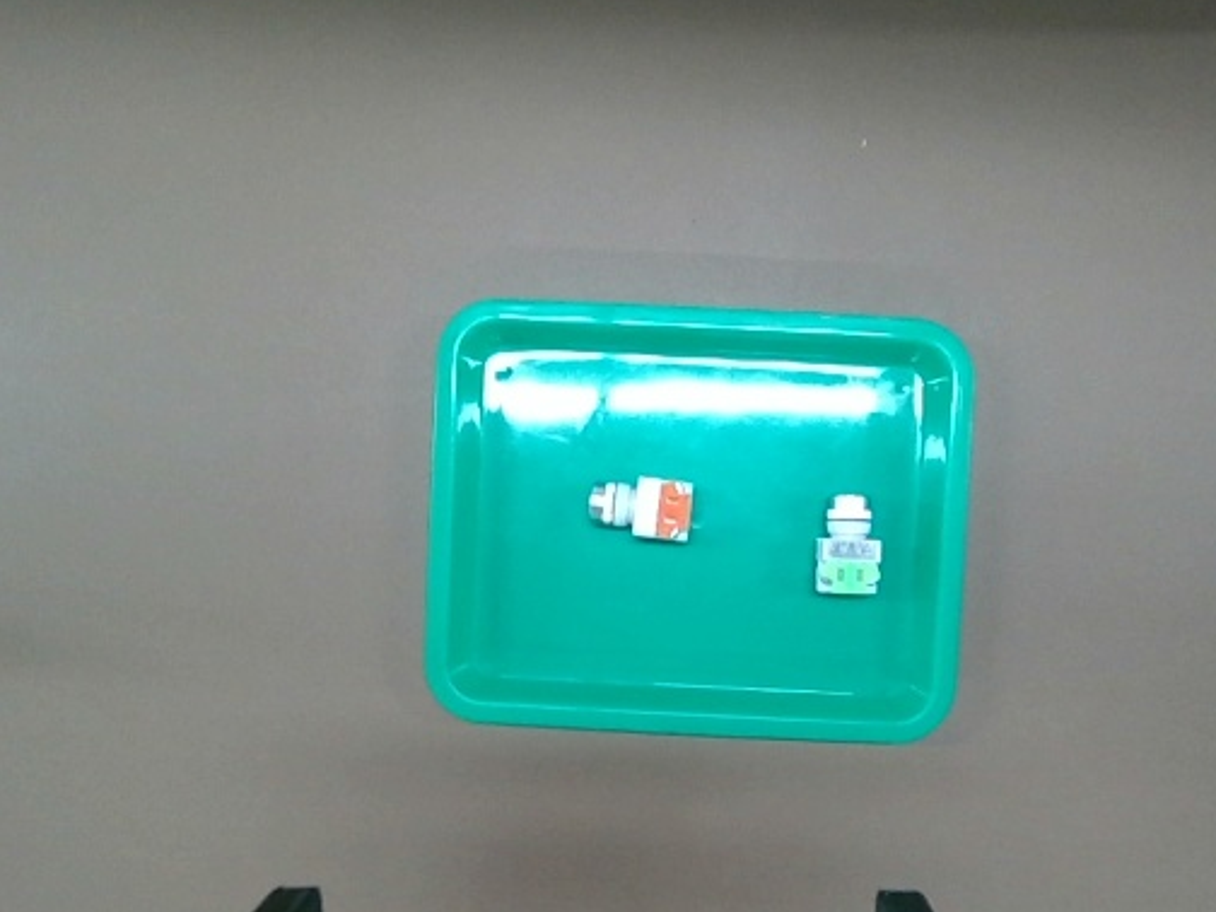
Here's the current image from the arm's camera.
To reach the green block at x=848, y=551, does the orange block at x=647, y=505 need to go left or right, judging by the image? -> Right
From this view, does the green tray at x=703, y=331 appear wider than 700 mm? Yes or no? -> No
To move the orange block at x=647, y=505 onto the spot where the green tray at x=703, y=331 is, which way and how far in camera left/right, up/down and forward/back? -> 35 mm to the right / 108 mm up / 5 mm back
If the robot picked up the green tray at x=703, y=331 and carried it over to the green block at x=848, y=551, would it move up or down in the image? -> Down
